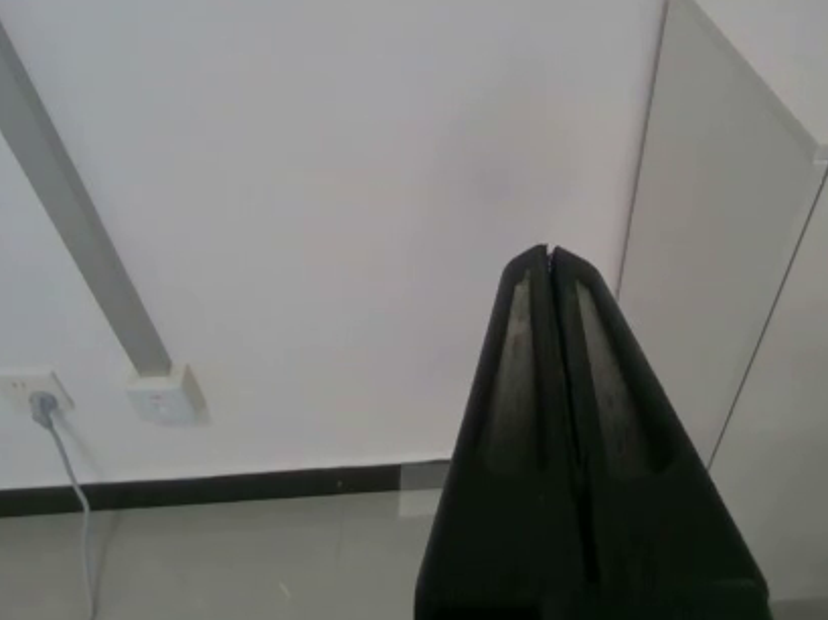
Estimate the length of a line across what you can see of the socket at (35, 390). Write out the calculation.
Actual span ≈ 7.3 cm
Opposite edges: (1, 390), (63, 390)
Span in the image = 63 - 1 = 62 px
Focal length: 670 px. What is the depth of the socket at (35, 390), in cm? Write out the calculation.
Depth = focal length × actual span / span in the image = 670 × 7.3 / 62 = 78.9 cm
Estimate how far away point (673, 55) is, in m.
0.534
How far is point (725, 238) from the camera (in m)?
0.454
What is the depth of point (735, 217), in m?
0.437
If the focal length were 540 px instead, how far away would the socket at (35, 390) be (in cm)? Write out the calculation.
Depth = focal length × actual span / span in the image = 540 × 7.3 / 62 = 63.6 cm
